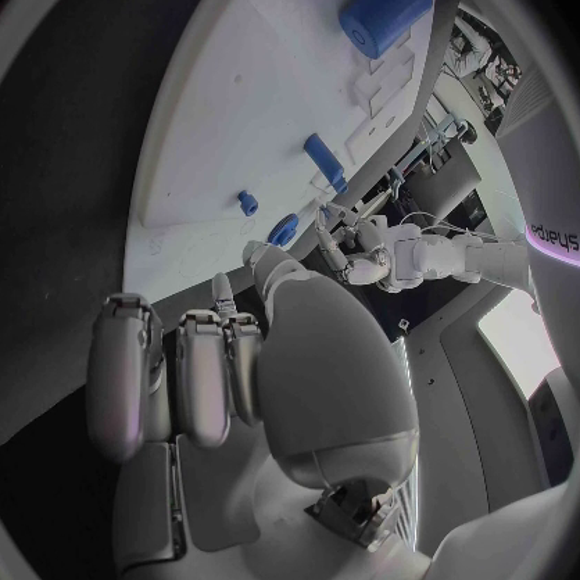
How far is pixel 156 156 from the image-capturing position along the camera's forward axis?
6.6 centimetres

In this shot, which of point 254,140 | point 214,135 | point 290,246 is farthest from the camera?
point 290,246

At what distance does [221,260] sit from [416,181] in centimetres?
166.5

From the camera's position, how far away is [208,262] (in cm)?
20.9

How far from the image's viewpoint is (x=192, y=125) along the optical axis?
6.6 cm

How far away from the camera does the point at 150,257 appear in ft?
0.405

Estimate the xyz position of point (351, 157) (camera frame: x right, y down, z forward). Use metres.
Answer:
(0.102, -0.171, 0.267)

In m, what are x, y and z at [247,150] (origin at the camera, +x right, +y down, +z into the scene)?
(-0.026, -0.073, 0.106)

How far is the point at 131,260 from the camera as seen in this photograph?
107 millimetres

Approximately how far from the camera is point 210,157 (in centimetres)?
8.9

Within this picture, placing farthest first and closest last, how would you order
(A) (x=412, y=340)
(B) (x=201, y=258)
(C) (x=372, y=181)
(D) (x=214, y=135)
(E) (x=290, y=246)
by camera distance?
1. (A) (x=412, y=340)
2. (C) (x=372, y=181)
3. (E) (x=290, y=246)
4. (B) (x=201, y=258)
5. (D) (x=214, y=135)

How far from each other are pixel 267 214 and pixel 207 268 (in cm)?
9.2

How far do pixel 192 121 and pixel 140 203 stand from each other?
48mm

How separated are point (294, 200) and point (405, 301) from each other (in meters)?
3.030

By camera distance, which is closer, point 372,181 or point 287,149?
point 287,149

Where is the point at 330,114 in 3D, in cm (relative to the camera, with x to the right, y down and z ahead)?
(4.0, -12.9, 14.3)

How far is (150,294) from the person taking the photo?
0.156 metres

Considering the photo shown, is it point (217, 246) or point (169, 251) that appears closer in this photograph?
point (169, 251)

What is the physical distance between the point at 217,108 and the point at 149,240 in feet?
0.295

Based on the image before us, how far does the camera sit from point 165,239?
0.124m

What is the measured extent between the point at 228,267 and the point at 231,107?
0.684ft

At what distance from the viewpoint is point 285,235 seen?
29.6cm

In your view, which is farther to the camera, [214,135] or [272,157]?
[272,157]
